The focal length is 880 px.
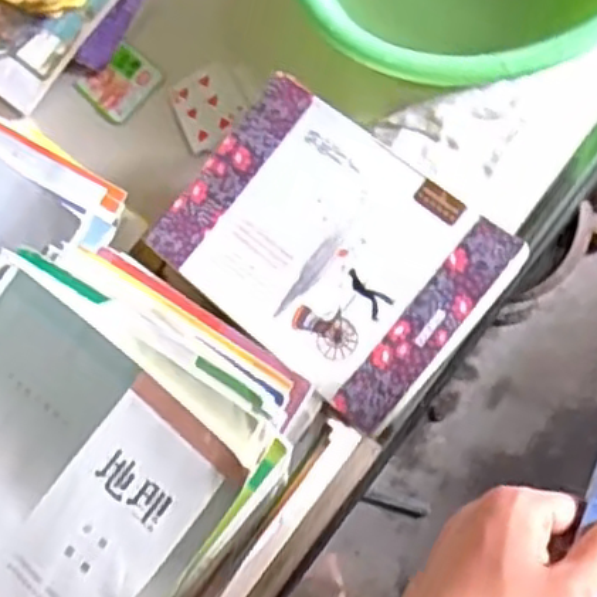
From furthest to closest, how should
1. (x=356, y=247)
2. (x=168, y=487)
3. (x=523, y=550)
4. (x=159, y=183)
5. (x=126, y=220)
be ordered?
(x=159, y=183), (x=126, y=220), (x=356, y=247), (x=168, y=487), (x=523, y=550)

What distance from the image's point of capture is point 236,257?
653mm

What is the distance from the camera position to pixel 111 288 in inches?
23.39

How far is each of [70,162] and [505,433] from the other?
844mm

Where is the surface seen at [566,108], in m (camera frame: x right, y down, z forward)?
(0.223, -0.158, 0.744)

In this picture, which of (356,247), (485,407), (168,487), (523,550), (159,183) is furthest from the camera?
(485,407)

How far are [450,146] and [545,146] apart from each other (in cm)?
7.9

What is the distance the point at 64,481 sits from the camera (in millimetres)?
520

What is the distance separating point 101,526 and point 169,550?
47 mm

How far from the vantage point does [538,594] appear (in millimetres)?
377

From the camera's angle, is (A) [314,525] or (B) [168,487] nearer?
(B) [168,487]

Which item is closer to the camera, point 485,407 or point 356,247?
point 356,247

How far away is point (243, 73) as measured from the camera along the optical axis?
84.9 cm

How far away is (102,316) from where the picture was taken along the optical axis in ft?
1.787

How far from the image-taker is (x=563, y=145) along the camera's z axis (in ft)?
2.435

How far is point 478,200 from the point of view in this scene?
2.494 feet

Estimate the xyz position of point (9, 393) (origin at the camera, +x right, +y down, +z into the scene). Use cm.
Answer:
(-17.7, 5.8, 53.2)

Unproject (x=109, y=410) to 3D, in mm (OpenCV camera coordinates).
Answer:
(-113, 67, 523)

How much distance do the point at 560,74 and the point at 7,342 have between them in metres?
0.498

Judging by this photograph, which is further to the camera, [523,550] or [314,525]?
[314,525]

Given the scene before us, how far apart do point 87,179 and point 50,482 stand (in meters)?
0.261

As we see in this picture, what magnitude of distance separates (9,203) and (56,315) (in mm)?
181

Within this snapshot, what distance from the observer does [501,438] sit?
1317 mm
